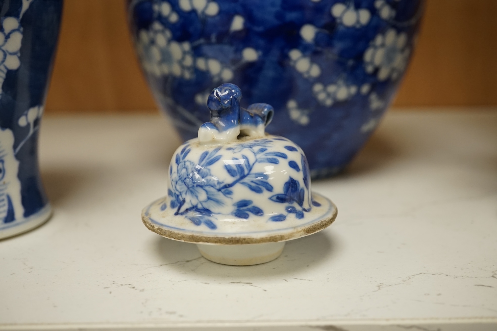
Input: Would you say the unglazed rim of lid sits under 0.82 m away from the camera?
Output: Yes
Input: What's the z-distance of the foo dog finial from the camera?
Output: The foo dog finial appears at a camera distance of 0.439 m.
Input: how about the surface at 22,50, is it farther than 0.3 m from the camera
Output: Yes
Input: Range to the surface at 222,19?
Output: Seen from the camera, the surface at 222,19 lies at a depth of 0.519 m.
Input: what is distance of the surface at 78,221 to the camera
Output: In camera coordinates, the surface at 78,221 has a depth of 0.519 m.
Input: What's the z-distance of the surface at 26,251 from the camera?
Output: Seen from the camera, the surface at 26,251 lies at a depth of 0.472 m.
